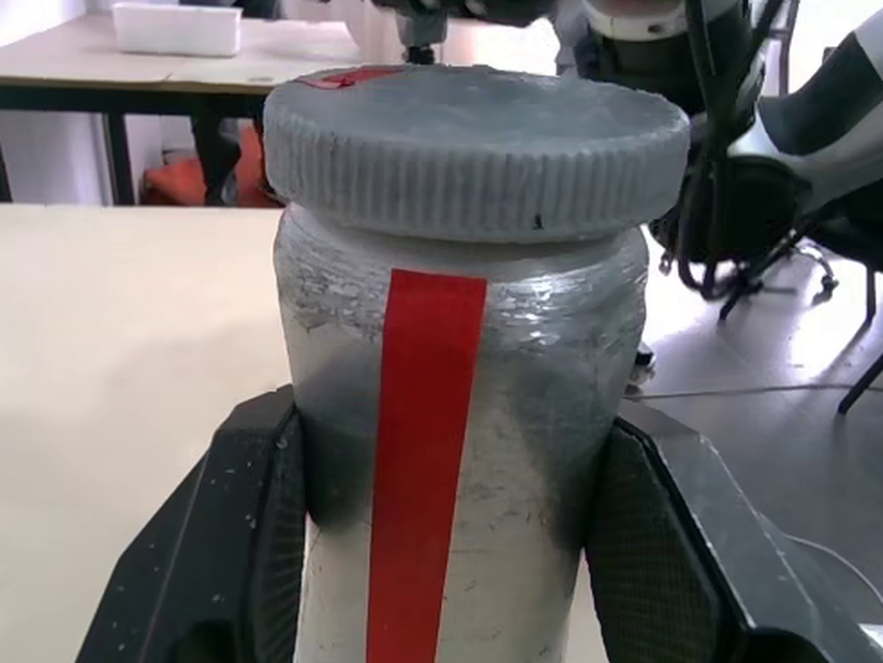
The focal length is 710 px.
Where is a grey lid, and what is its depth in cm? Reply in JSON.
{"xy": [420, 151], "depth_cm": 6.2}
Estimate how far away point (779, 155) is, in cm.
34.2
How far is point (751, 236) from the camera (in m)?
0.354
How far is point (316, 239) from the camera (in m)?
0.072
